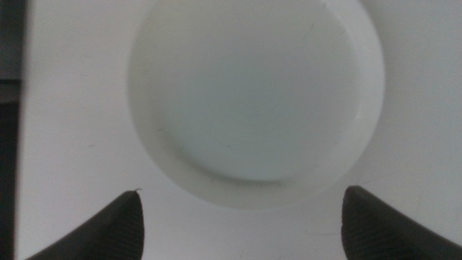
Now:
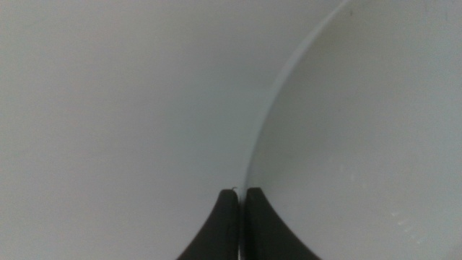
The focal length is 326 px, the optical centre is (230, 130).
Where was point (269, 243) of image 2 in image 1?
on the gripper
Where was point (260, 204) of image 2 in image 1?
on the gripper
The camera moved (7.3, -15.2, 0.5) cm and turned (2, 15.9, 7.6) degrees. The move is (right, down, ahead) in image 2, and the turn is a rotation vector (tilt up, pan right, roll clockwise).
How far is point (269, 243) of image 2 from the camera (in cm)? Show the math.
In image 1: it moves with the camera, so can't triangulate
Depth ≈ 8.0 cm
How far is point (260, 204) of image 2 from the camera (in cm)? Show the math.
In image 1: it moves with the camera, so can't triangulate
Depth ≈ 10.2 cm
